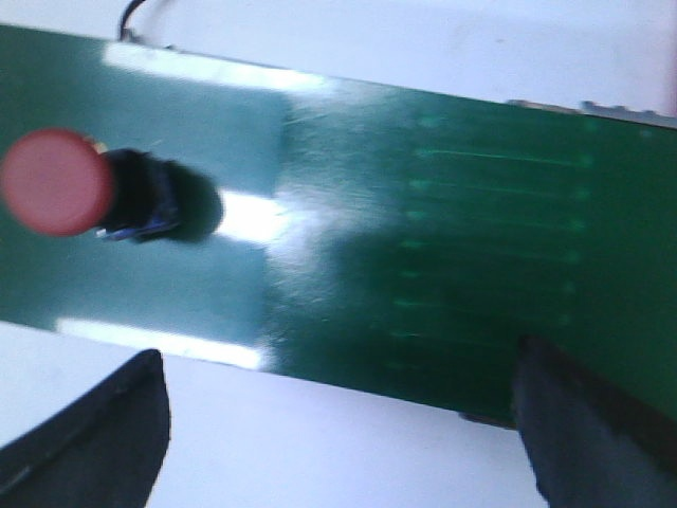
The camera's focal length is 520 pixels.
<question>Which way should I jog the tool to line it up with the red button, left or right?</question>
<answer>left</answer>
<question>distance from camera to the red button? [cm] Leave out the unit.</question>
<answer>18</answer>
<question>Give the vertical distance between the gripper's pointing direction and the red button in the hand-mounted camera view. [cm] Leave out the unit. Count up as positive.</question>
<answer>3</answer>
